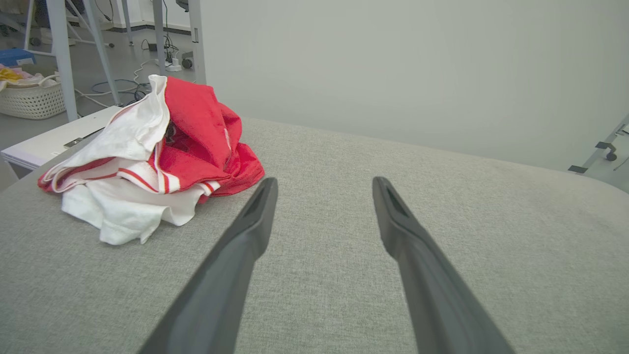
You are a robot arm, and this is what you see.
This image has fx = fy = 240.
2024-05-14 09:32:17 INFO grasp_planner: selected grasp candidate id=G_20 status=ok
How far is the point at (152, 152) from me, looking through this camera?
22.9 cm
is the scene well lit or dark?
well lit
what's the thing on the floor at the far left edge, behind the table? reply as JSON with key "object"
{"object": "basket"}
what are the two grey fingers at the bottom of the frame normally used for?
gripping and picking up objects
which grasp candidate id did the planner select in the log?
G_20
